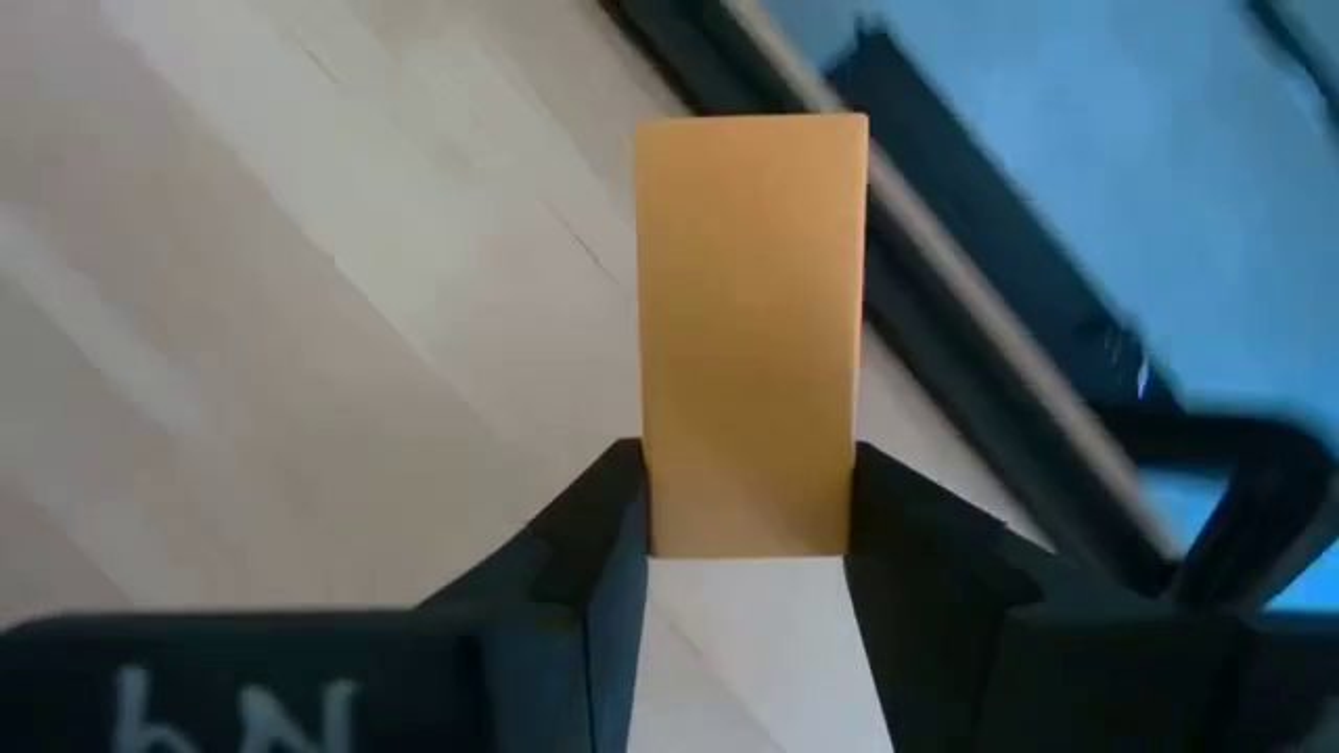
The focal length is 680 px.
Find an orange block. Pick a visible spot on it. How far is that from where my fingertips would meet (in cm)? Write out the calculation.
Where the fingertips would meet: at (735, 488), depth ≈ 10.9 cm
Orange block: at (750, 180), depth ≈ 8.9 cm
Ahead = object depth − fingertip depth = 8.9 − 10.9 = -2.0 cm
Right of the fingertips ≈ 0.0 cm
Down from the fingertips ≈ -4.4 cm
Straight-line distance = √(ahead² + right² + down²) = √((-2.0)² + 0.0² + (-4.4)²) = 4.8 cm
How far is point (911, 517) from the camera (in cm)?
8.0
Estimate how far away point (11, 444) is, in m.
0.16
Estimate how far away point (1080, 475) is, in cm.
19.0
